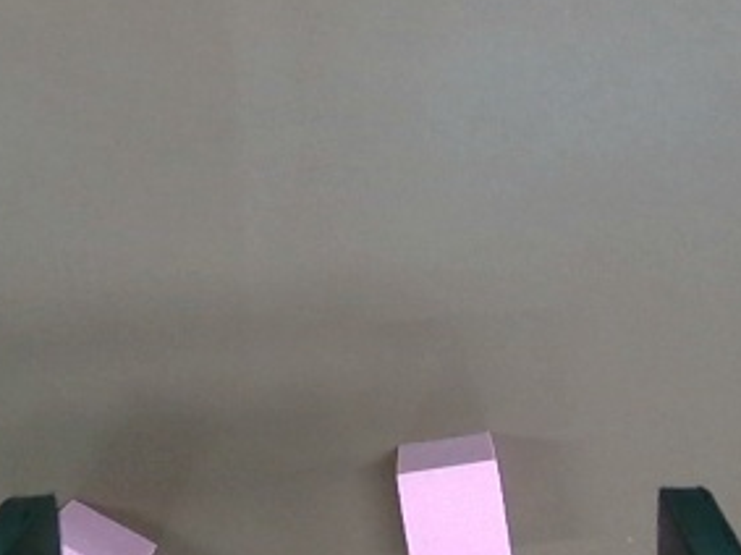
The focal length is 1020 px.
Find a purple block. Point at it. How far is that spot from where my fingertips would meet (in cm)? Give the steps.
Where the fingertips would meet: at (361, 509), depth ≈ 16.4 cm
Purple block: at (449, 477), depth ≈ 59.7 cm
Forward = object depth - fingertip depth = 59.7 - 16.4 = 43.3 cm
Right of the fingertips ≈ 2.3 cm
Down from the fingertips ≈ 13.9 cm
Total distance = sqrt(forward^2 + right^2 + down^2) = sqrt(43.3^2 + 2.3^2 + 13.9^2) = 45.5 cm
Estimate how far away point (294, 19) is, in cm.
66.6
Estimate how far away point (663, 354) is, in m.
0.657
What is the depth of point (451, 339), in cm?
65.9
